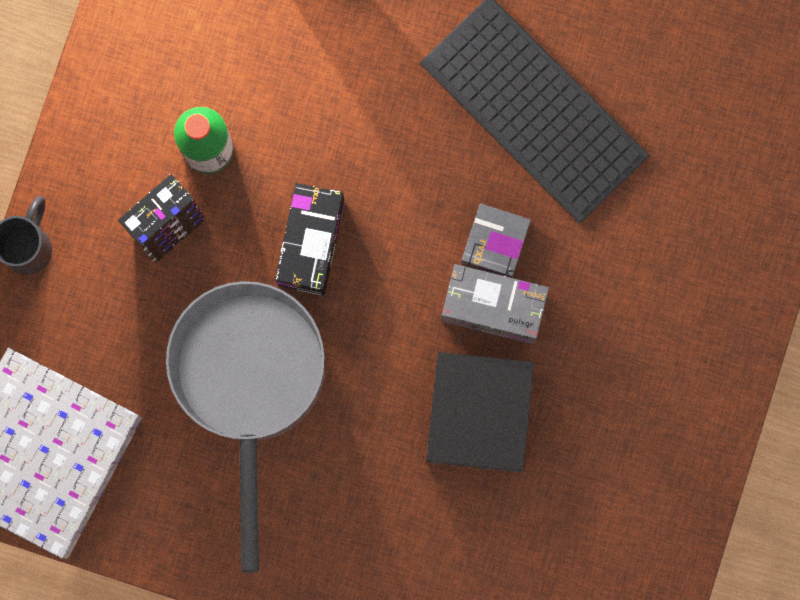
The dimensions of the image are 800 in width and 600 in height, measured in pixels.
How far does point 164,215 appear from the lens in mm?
2962

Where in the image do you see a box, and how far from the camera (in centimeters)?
(310, 239), 306.6 centimeters

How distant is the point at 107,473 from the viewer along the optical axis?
3.057 meters

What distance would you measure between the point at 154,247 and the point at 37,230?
6.02 inches

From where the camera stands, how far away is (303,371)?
3117 mm

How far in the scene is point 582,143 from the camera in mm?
3136

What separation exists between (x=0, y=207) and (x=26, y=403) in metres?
0.869

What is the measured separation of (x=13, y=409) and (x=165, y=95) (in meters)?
0.462

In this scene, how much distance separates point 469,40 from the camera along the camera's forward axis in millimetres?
3153

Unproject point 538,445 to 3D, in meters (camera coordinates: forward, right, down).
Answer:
(3.110, 0.181, 0.190)

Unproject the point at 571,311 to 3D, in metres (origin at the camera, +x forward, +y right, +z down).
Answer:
(3.129, 0.225, 0.015)

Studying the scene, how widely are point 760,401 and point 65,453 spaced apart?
0.905 meters

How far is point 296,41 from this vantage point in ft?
10.397

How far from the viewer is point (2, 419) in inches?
120.65

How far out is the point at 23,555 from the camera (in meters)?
3.810
